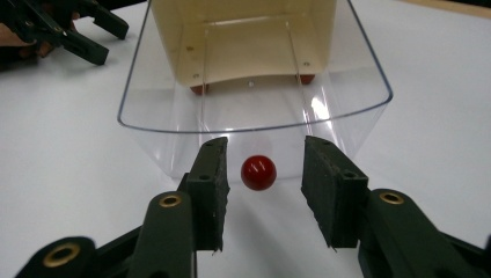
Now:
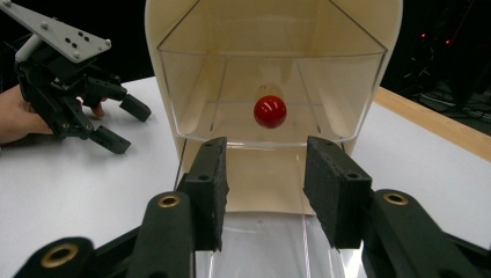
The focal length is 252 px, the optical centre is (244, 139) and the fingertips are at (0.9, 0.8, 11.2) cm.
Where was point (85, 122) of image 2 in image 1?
[52, 24]
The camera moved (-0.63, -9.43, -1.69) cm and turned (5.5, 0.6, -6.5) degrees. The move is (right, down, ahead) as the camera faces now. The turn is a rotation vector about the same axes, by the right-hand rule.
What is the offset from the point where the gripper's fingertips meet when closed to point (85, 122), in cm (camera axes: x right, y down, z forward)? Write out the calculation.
In image 1: (52, 24)
Lens distortion: small
Without the rotation = (52, 24) rotated by (-5.5, -0.6, 6.5) degrees = (68, 31)
Disparity in y = 31 − 122 = -91 px
Pixels from centre = 31 − 139 = -108 px
Depth = (focal length × move down − pixels from centre × move ahead) / disparity = (252 × (-9.43) − (-108) × (-1.69)) / (-91) = (-2376.36 − 182.52) / (-91) = -2558.88 / (-91) = 28.1 cm
Right of the camera ≈ -17.9 cm
Down from the camera ≈ -2.0 cm
Offset = (right, down, depth) − fingertips = (-17.9, -2.0, 28.1) − (0.9, 0.8, 11.2) = (-18.8, -2.8, 16.9) cm
Between the fingers? no
